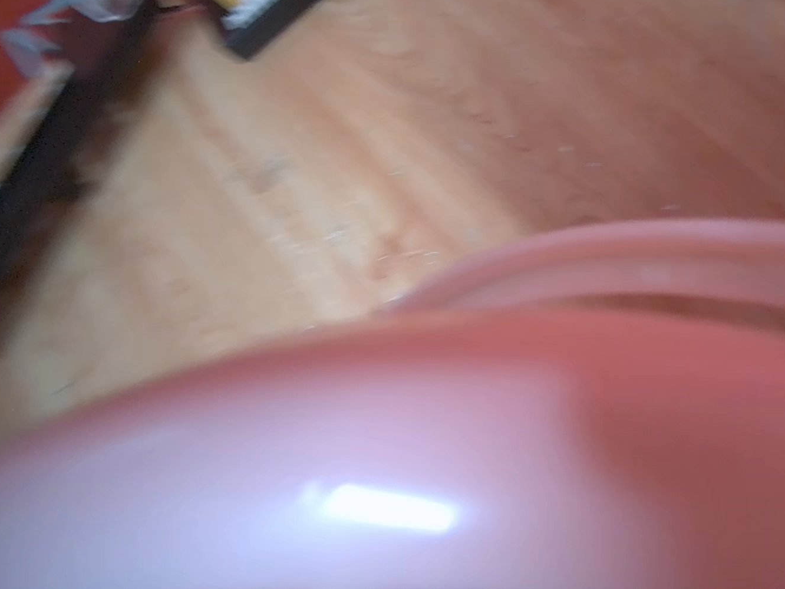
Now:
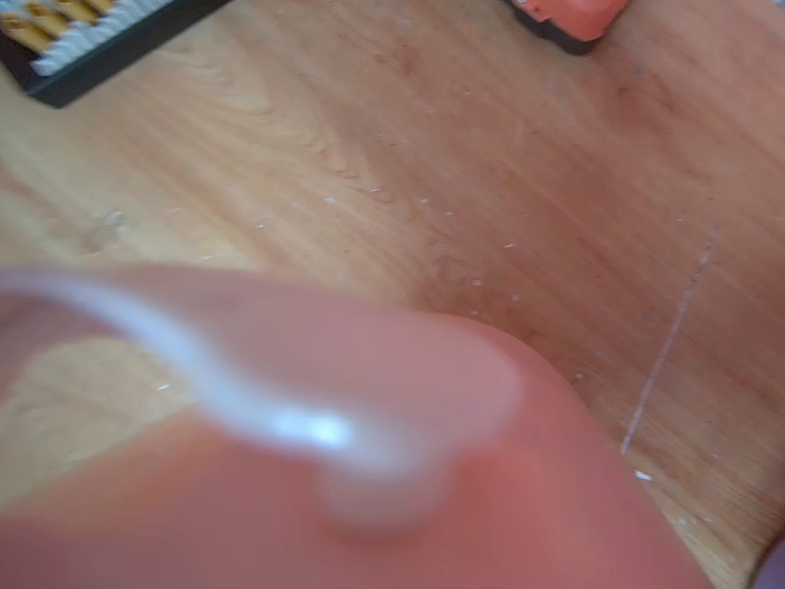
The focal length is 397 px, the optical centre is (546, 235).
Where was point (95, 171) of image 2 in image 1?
[267, 118]
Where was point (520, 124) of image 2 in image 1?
[690, 52]
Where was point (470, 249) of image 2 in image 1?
[618, 208]
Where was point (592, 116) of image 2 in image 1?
out of view
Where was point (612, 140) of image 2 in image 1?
out of view
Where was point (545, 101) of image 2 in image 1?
[726, 20]
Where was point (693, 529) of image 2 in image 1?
out of view
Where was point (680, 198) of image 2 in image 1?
out of view
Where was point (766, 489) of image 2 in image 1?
out of view
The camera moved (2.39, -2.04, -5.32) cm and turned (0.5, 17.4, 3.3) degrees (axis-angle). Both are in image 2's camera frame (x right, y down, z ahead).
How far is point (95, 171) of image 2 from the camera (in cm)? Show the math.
In image 1: (267, 118)
Lens distortion: small
Corrected for the turn = (267, 118) rotated by (-0.5, -17.4, -3.3) degrees = (20, 108)
Parallax in x = 20 - 95 = -75 px
Pixels from centre = 20 - 546 = -526 px
Depth = (focal length * move right - pixels from centre * move ahead) / parallax = (397 * 2.39 - (-526) * (-5.32)) / (-75) = (948.83 - 2798.32) / (-75) = -1849.49 / (-75) = 24.7 cm
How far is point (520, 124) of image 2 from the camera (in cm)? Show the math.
In image 1: (690, 52)
Lens distortion: small, but non-square pixels can throw off triangulation
Depth by eye ~ 28.8 cm
